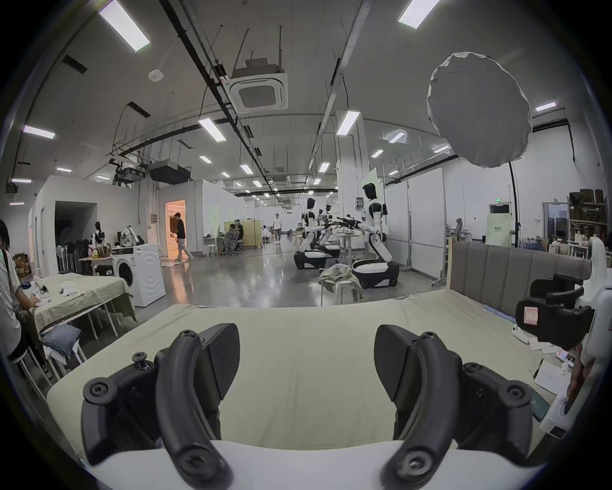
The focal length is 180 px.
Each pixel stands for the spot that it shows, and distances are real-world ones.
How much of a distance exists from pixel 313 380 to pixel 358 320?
0.450 meters

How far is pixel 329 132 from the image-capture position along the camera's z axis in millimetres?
6493

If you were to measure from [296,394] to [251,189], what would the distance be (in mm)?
8816

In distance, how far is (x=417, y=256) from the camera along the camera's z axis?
3032 mm

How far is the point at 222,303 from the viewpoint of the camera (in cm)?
228.2

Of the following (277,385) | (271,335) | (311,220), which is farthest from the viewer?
(311,220)

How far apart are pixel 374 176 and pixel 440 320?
3.545 m

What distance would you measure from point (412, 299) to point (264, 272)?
3.466 meters

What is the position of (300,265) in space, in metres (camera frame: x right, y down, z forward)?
(-0.139, 0.431, 4.038)

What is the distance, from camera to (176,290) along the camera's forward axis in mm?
2674

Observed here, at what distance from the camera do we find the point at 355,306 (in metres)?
1.018

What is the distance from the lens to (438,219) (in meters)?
2.378

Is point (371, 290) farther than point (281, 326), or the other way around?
point (371, 290)

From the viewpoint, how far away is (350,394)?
394 mm

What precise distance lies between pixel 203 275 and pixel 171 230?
4.525m

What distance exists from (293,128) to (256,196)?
3.464 metres

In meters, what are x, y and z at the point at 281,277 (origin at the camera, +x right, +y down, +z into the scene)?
(-0.506, 0.641, 3.607)

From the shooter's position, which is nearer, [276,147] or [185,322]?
[185,322]

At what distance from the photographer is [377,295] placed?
89.68 inches

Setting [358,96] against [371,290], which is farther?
[358,96]

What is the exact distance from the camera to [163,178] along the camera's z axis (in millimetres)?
5198

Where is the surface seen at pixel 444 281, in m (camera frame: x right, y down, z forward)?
(2.159, 0.556, 2.275)

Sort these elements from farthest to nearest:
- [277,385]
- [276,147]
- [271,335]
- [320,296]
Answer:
[276,147] > [320,296] > [271,335] > [277,385]
